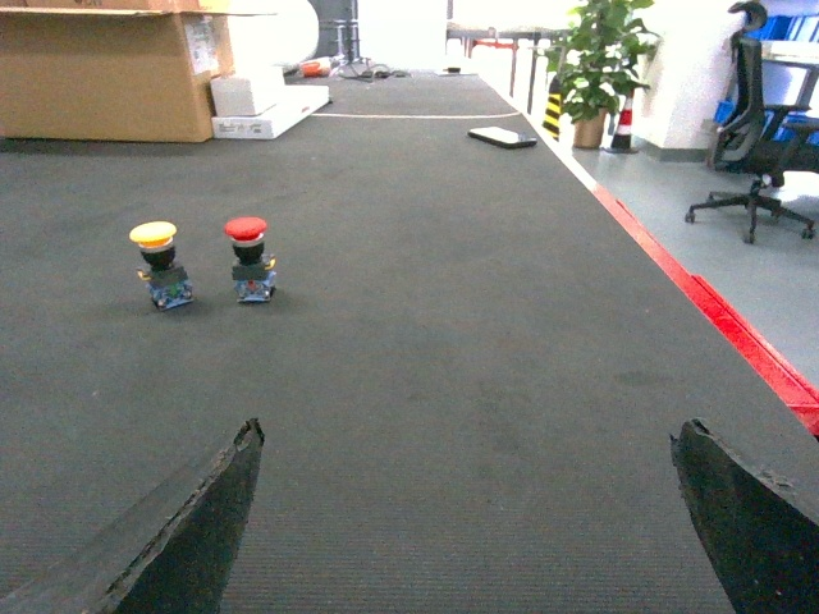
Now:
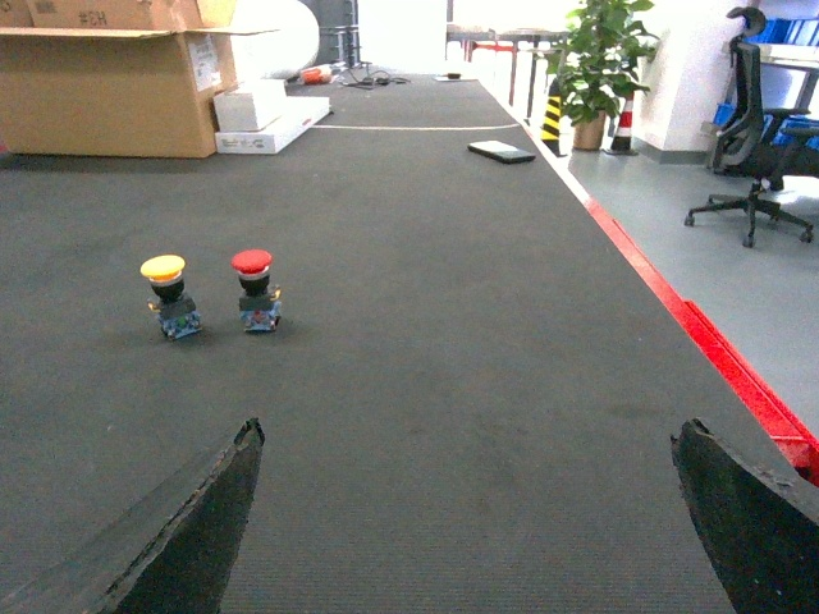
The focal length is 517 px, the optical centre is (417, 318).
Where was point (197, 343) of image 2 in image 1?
[189, 313]
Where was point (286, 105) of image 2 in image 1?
[284, 92]
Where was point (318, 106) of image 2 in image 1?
[317, 95]
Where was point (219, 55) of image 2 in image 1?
[216, 39]
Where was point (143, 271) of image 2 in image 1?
[133, 237]
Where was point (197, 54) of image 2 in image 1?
[194, 36]
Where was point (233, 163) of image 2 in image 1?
[231, 147]
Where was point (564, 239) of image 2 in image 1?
[567, 218]
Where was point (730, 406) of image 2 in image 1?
[742, 374]
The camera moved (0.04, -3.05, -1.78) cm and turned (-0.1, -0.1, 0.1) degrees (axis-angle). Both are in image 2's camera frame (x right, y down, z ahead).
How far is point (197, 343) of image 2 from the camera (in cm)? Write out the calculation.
In image 1: (189, 313)
Lens distortion: small
Without the rotation = (189, 313) rotated by (0.1, 0.1, -0.1) degrees = (190, 312)
Disparity in y = 312 - 343 = -31 px
Pixels from centre = 312 - 318 = -6 px
Depth = (focal length * move down - pixels from centre * move ahead) / disparity = (517 * (-3.05) - (-6) * (-1.78)) / (-31) = (-1576.85 - 10.68) / (-31) = -1587.53 / (-31) = 51.2 cm
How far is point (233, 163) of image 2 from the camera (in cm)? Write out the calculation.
In image 1: (231, 147)
Lens distortion: small
Without the rotation = (231, 147) rotated by (0.1, 0.1, -0.1) degrees = (232, 146)
Disparity in y = 146 - 163 = -17 px
Pixels from centre = 146 - 318 = -172 px
Depth = (focal length * move down - pixels from centre * move ahead) / disparity = (517 * (-3.05) - (-172) * (-1.78)) / (-17) = (-1576.85 - 306.16) / (-17) = -1883.01 / (-17) = 110.8 cm
